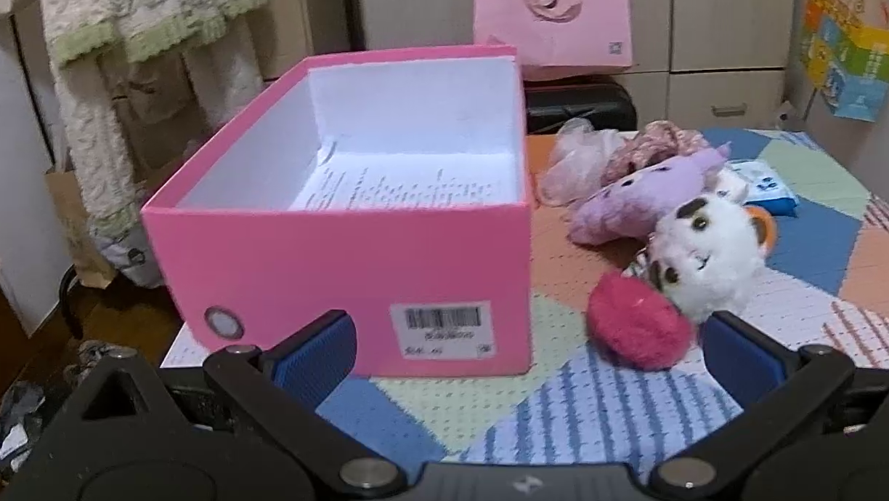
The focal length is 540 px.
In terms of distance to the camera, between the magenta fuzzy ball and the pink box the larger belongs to the pink box.
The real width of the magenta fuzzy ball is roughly 4.0 centimeters.
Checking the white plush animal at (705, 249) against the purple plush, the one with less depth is the white plush animal.
